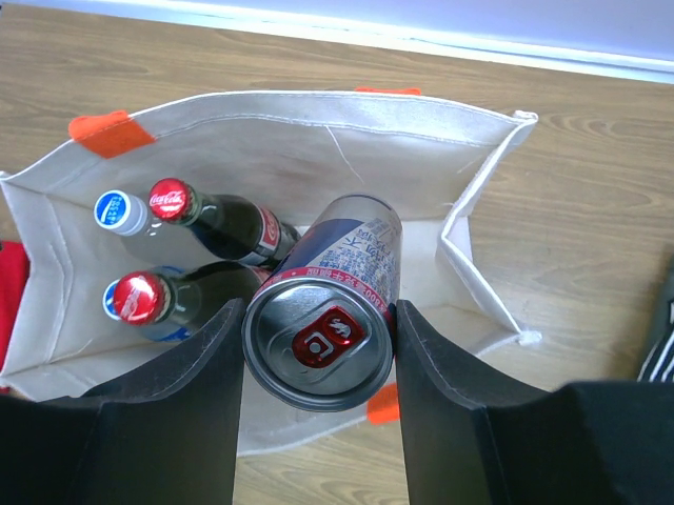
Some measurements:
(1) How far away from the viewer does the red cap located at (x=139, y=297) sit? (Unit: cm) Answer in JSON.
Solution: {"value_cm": 20.5}
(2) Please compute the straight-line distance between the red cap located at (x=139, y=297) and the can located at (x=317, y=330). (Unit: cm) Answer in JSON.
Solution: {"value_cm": 11.9}
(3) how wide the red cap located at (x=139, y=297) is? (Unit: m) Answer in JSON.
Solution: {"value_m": 0.026}
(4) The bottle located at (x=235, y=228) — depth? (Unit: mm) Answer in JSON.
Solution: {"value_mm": 316}
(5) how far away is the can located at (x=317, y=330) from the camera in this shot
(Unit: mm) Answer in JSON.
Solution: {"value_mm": 132}
